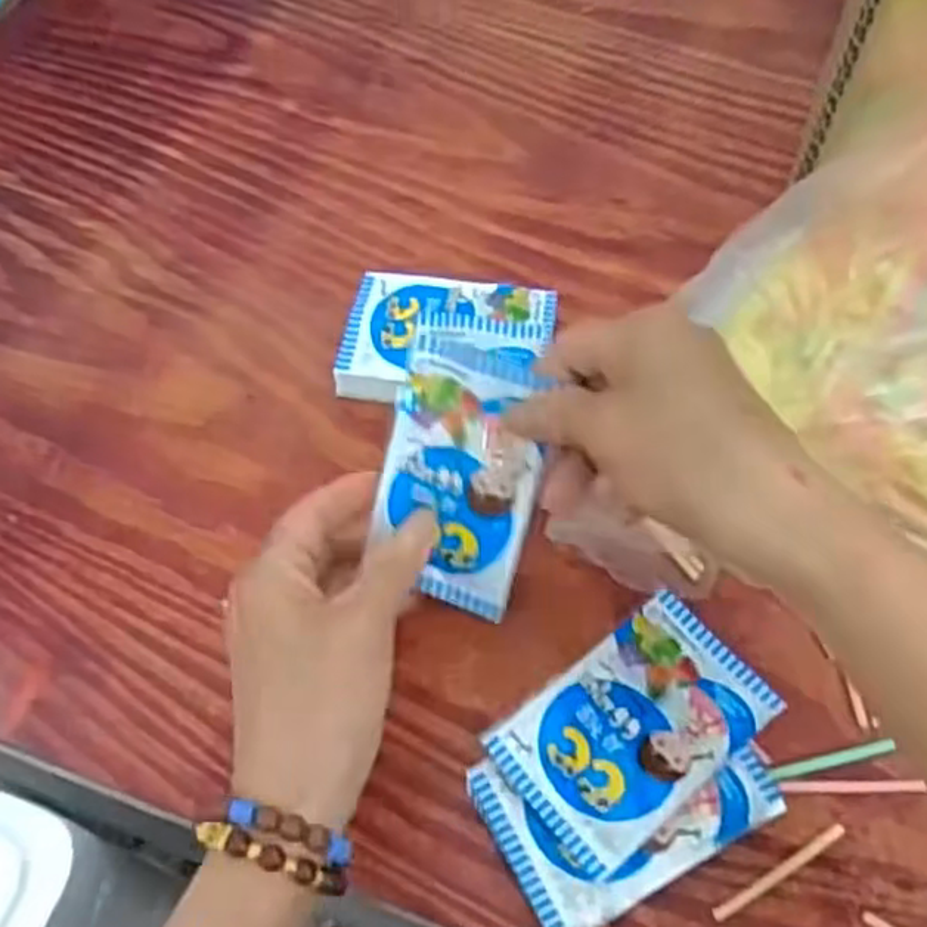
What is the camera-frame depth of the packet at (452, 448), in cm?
38.7
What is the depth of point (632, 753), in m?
0.375
